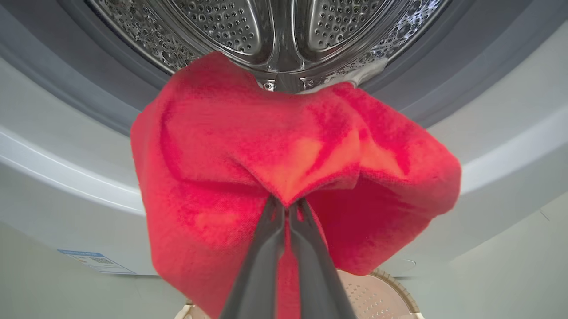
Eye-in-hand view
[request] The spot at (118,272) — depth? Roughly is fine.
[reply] Estimated at 34 centimetres.
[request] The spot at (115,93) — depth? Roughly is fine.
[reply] Estimated at 14 centimetres.
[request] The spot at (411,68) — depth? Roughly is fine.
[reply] Estimated at 15 centimetres.
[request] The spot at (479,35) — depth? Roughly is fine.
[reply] Estimated at 11 centimetres.
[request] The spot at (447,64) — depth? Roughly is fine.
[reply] Estimated at 13 centimetres.
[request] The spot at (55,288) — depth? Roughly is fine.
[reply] Estimated at 34 centimetres.
